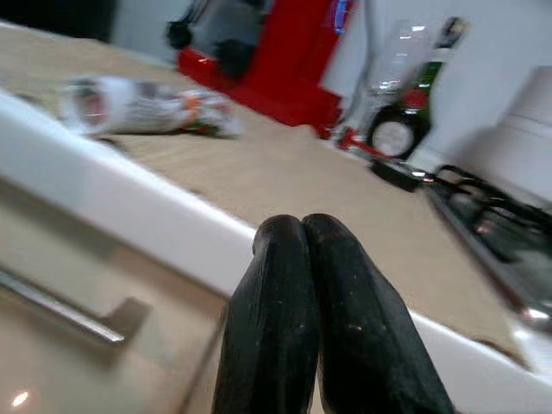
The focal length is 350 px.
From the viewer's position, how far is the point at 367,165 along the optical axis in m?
0.49

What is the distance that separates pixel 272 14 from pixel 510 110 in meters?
0.38

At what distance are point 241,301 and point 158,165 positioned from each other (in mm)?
137

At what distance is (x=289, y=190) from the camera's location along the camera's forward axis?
0.24 metres

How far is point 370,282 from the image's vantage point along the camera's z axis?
0.217 ft

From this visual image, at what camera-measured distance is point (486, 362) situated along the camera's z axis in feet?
0.53

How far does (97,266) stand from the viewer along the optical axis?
0.684 feet

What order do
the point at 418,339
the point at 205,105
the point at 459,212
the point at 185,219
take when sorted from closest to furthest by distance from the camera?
the point at 418,339 → the point at 185,219 → the point at 205,105 → the point at 459,212

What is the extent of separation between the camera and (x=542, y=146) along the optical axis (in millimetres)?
455

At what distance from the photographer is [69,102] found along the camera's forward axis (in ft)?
0.62

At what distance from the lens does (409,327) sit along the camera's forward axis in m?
0.06

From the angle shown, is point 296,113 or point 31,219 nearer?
point 31,219

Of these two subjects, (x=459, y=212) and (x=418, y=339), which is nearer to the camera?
(x=418, y=339)

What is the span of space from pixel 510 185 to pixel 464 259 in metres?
0.28

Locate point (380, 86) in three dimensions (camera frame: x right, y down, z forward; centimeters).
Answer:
(17.3, -18.9, 56.7)

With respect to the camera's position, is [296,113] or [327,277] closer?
[327,277]

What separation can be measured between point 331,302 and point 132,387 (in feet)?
0.77

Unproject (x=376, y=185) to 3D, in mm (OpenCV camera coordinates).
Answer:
(115, -20, 392)

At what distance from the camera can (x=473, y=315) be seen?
185 mm

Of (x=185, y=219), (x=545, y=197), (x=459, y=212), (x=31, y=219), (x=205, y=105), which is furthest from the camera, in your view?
(x=545, y=197)

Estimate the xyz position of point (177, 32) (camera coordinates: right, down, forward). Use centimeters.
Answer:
(-16.2, -28.4, 58.0)

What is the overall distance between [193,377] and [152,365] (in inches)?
1.14

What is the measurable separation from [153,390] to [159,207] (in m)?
0.14
